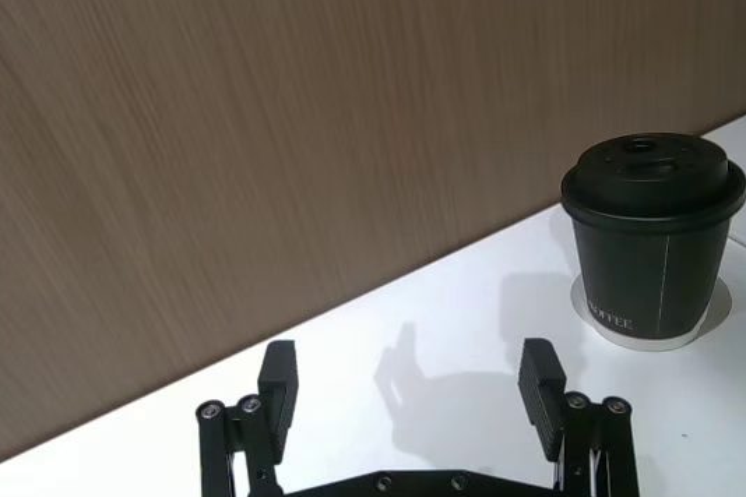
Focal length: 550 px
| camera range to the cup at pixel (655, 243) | 26.4 centimetres |
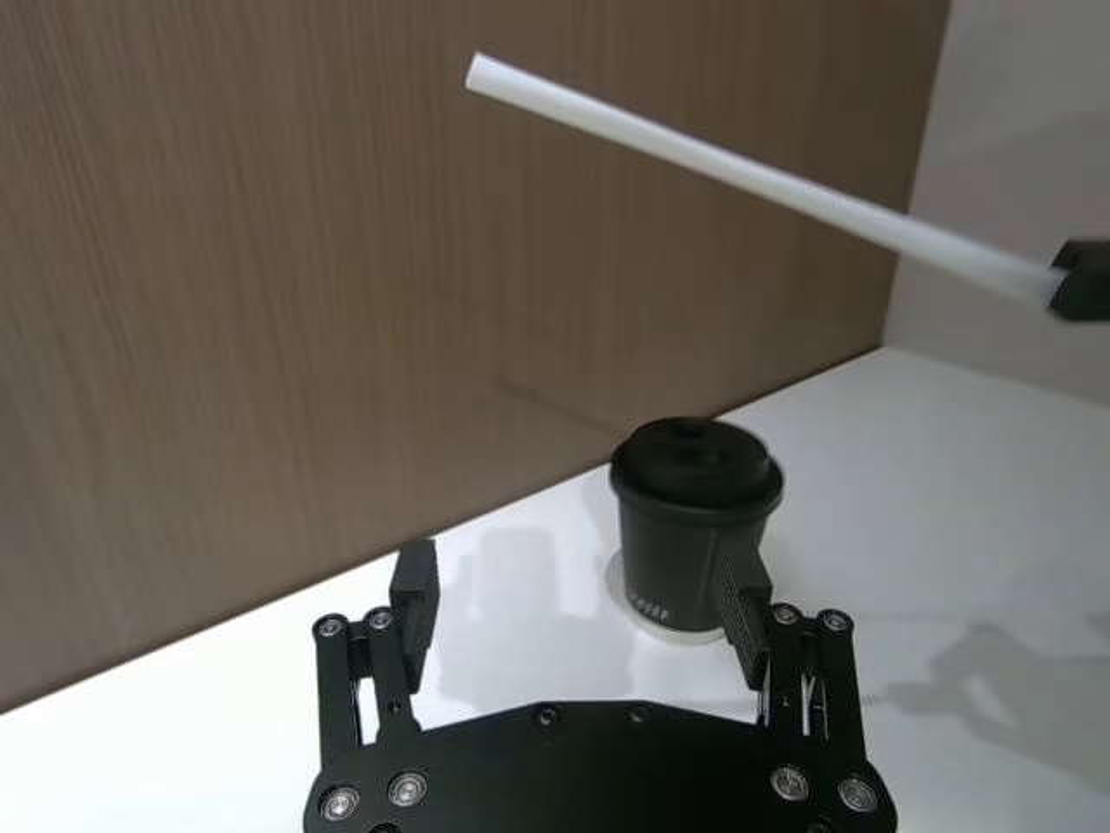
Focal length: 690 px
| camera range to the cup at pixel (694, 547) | 32.1 centimetres |
